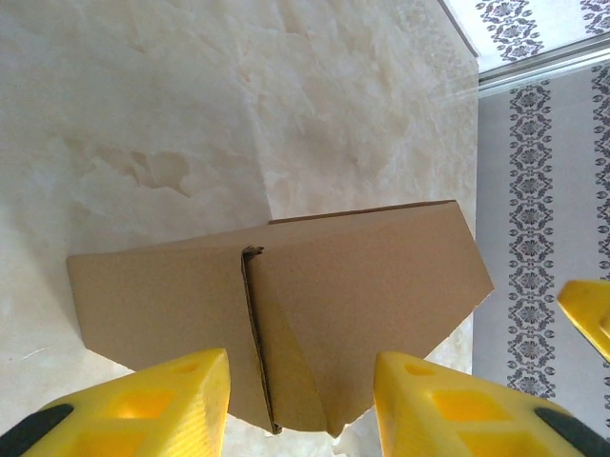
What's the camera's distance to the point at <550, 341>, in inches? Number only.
24.5
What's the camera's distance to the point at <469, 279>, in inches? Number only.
7.3
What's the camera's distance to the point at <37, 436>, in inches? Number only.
2.2
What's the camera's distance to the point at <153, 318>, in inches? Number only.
5.8
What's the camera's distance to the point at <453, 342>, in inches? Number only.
22.5
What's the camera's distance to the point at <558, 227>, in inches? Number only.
25.7
